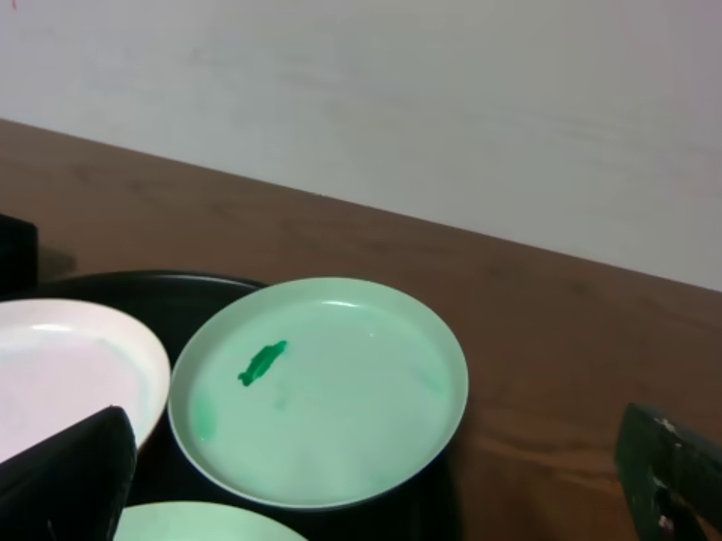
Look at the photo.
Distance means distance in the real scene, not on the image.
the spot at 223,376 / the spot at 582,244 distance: 16.9 inches
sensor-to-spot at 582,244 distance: 22.0 inches
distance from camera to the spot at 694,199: 19.8 inches
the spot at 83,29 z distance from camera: 24.7 inches
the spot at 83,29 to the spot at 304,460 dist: 24.9 inches
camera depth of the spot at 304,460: 11.2 inches
